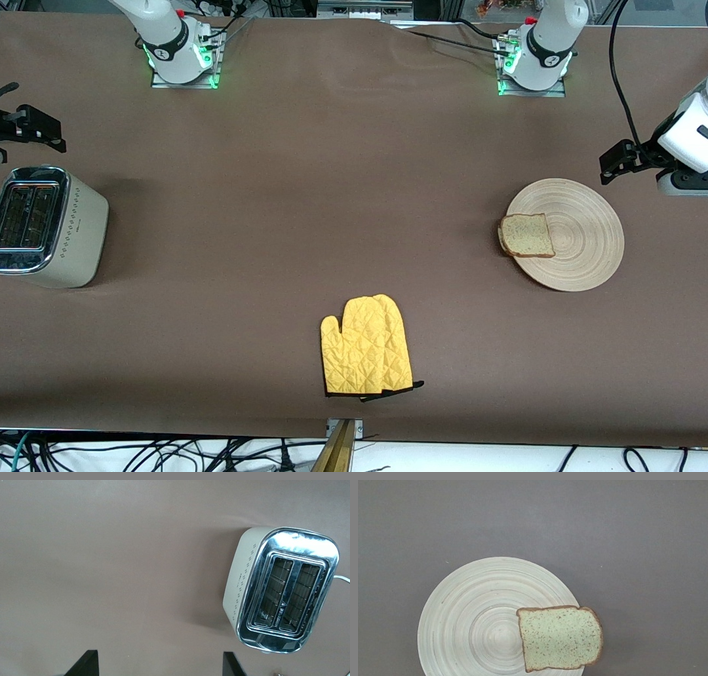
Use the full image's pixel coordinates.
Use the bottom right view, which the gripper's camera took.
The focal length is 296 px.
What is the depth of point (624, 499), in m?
0.523
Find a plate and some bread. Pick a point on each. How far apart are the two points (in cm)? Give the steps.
Plate: pixel (493, 640), depth ~ 54.7 cm
Bread: pixel (560, 638), depth ~ 50.3 cm
Gap in the image plane ~ 12.1 cm
Depth gap = 54.7 - 50.3 = 4.4 cm
Distance = sqrt(gap in the image plane**2 + depth gap**2) = sqrt(12.1**2 + 4.4**2) = 12.9 cm
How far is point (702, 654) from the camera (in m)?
0.543
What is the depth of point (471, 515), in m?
0.530
